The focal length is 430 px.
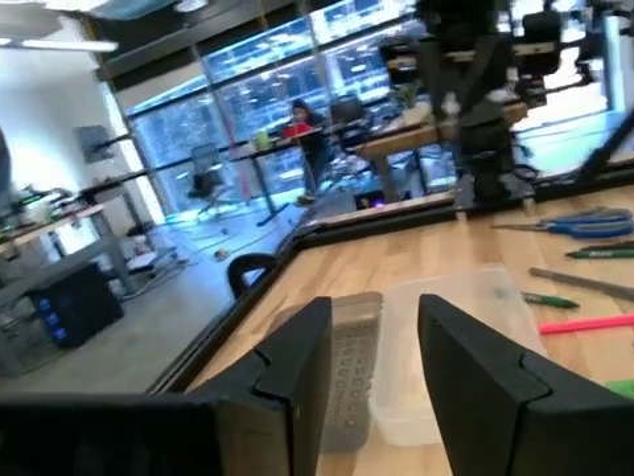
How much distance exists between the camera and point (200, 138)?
4.986 meters

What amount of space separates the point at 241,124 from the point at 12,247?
99.88 inches

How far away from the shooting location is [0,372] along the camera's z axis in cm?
306.1

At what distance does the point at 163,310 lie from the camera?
3.291 metres

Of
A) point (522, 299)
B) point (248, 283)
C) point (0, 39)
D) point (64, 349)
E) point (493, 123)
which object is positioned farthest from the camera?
point (0, 39)

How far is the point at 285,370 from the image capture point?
67mm

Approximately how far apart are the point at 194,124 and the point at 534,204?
4.776 metres

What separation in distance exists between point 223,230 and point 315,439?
4649 mm

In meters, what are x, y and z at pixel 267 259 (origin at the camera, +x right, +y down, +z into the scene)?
(-0.085, 0.038, 0.747)

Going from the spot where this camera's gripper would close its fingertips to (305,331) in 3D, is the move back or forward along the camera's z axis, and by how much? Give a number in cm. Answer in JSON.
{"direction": "back", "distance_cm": 2.6}

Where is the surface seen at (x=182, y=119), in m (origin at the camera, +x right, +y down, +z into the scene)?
(-1.523, -1.348, 4.968)

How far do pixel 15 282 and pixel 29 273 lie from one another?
165 millimetres

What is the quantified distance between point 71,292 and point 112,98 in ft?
9.416

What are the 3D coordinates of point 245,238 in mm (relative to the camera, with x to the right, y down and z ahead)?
(-688, 8, 4171)

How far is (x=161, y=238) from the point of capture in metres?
4.948

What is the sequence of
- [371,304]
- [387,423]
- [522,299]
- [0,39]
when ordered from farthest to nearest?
[0,39]
[371,304]
[522,299]
[387,423]

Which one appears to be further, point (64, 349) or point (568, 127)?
point (64, 349)

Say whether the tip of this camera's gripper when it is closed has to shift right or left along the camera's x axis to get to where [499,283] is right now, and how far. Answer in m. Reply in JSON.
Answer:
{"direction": "right", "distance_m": 0.181}

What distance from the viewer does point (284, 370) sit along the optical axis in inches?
2.63

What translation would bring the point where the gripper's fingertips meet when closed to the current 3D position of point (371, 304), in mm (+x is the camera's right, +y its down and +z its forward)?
(48, 57, 385)

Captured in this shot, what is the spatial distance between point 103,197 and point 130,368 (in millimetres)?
2400

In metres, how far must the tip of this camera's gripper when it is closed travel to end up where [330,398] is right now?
0.301

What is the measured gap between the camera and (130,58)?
16.205 feet

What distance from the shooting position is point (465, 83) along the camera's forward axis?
16.14 inches

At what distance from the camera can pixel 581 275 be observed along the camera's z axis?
444mm

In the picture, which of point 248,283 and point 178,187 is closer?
point 248,283

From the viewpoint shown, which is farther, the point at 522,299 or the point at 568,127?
the point at 568,127
